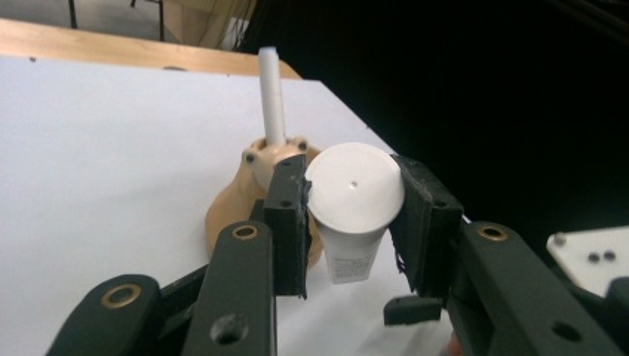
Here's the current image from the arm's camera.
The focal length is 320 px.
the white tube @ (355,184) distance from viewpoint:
10 centimeters.
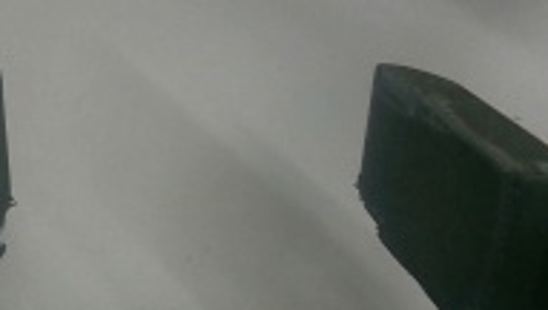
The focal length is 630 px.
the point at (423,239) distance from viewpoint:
9 centimeters.
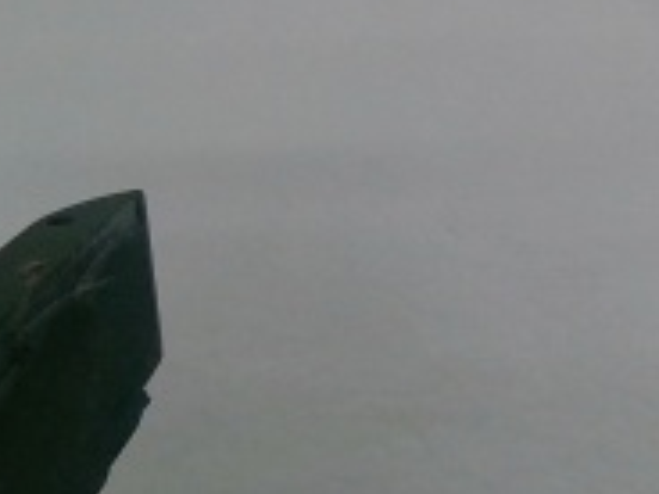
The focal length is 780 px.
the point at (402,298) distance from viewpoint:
16 centimeters.
